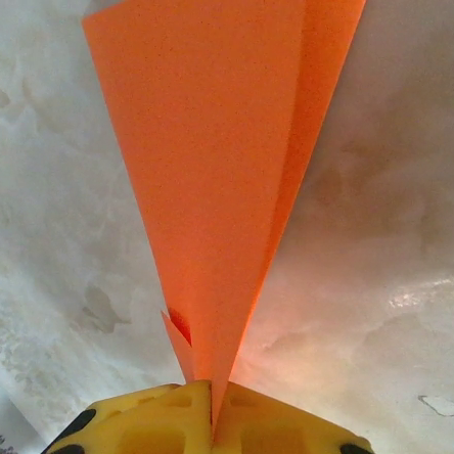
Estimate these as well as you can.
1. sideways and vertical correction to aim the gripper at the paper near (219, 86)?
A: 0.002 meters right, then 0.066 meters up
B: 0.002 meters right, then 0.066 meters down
A
